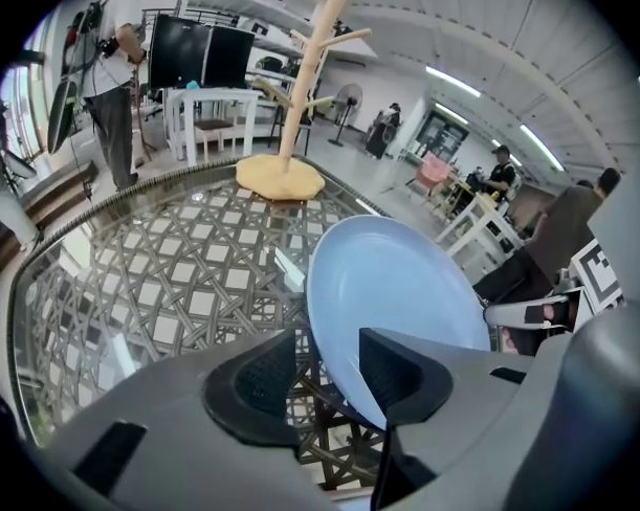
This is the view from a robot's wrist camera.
Assess if the point at [221, 178] is at a larger distance from the camera than the point at [434, 171]. Write 1 for yes and 0 for no.
0
Give an estimate of the distance between the point at [448, 220] and the point at [221, 178]. Don't use digits.
One hundred thirty-eight inches
Okay, the wooden peg stand located at [284, 175] versus the point at [438, 235]: which one's closer to the camera?
The wooden peg stand located at [284, 175]
Answer this for the image: the point at [211, 333] closer to the camera than the point at [410, 184]? Write 1 for yes and 0 for no.
1
